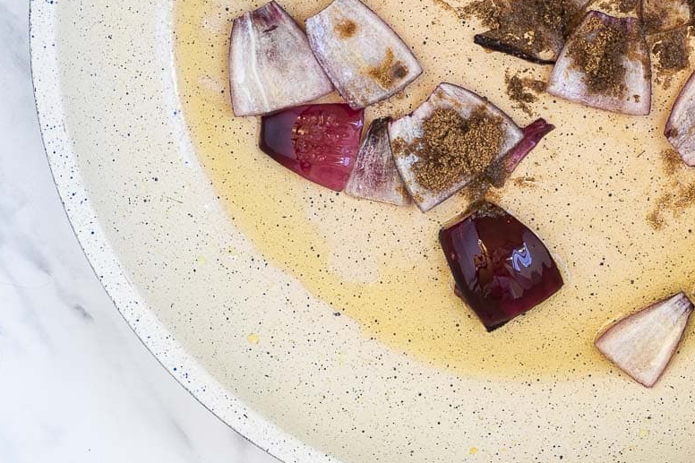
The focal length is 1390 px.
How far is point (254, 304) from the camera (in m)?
0.405
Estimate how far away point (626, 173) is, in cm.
40.3
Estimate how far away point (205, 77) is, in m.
0.404
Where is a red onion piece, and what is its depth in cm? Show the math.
Pixel: (416, 136)
Edges: (402, 179), (491, 101)
Span in the image = sqrt((491 - 402)^2 + (179 - 101)^2) = 118 px
True span ≈ 3.4 cm
Distance from the camera = focal length * true span / span in the image = 1390 * 3.4 / 118 = 40.1 cm
